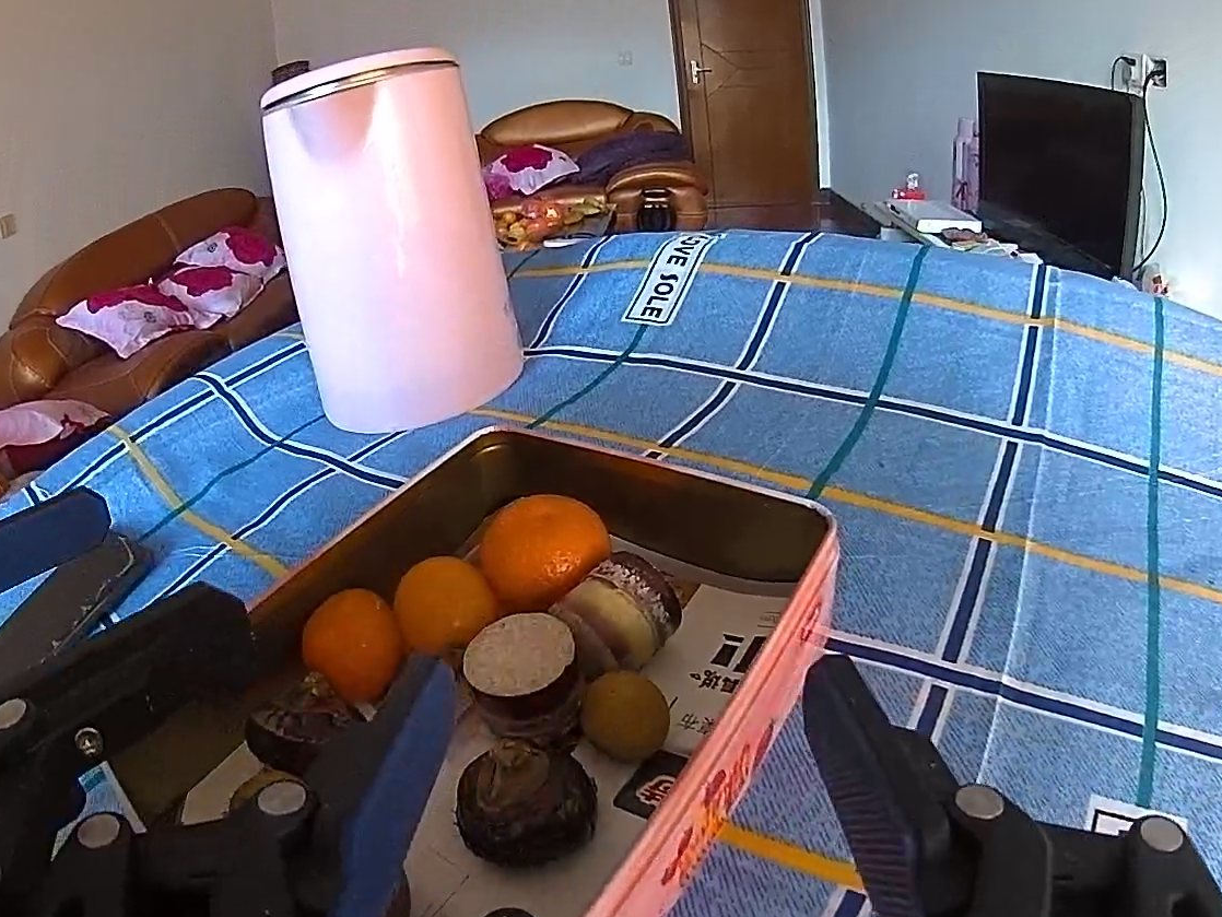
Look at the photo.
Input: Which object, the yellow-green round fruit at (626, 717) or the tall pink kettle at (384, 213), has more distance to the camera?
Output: the tall pink kettle
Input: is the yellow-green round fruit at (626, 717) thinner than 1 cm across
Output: no
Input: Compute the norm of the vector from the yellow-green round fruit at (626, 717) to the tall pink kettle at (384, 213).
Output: approx 28.4 cm
